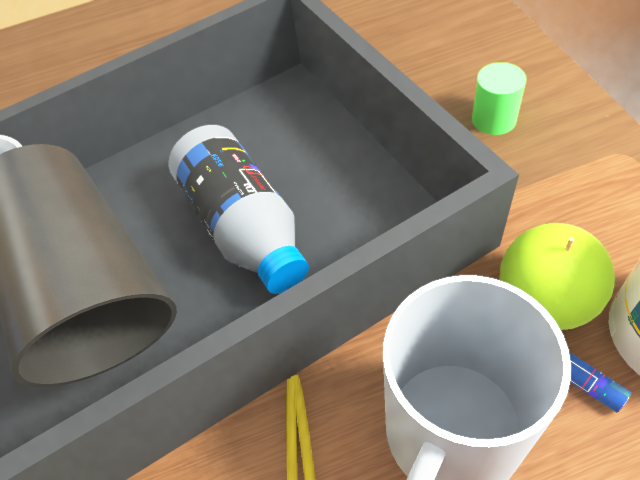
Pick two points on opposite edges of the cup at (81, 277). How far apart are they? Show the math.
Actual size ≈ 12.9 cm
Endpoints: (55, 146), (100, 373)
Apparent size = √((100 − 55)² + (373 − 146)²) = 231 px
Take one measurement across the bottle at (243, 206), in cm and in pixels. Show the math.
Actual size ≈ 5.1 cm
Endpoints: (208, 230), (273, 188)
Apparent size = √((273 − 208)² + (230 − 188)²) = 77 px
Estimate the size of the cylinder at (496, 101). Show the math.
Actual size ≈ 5.3 cm
Endpoints: (489, 133), (505, 63)
Apparent size = √((505 − 489)² + (133 − 63)²) = 72 px
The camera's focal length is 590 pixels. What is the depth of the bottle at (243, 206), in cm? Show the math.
Depth = focal length × actual size ÷ apparent size = 590 × 5.1 ÷ 77 = 39.1 cm
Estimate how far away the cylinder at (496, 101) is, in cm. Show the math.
Depth = focal length × actual size ÷ apparent size = 590 × 5.3 ÷ 72 = 43.4 cm
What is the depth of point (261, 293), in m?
0.395
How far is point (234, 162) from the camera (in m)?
0.394
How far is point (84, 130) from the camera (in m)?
0.454
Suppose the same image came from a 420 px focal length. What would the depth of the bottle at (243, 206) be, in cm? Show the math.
Depth = focal length × actual size ÷ apparent size = 420 × 5.1 ÷ 77 = 27.8 cm
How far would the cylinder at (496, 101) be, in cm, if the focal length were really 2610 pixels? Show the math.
Depth = focal length × actual size ÷ apparent size = 2610 × 5.3 ÷ 72 = 192.1 cm
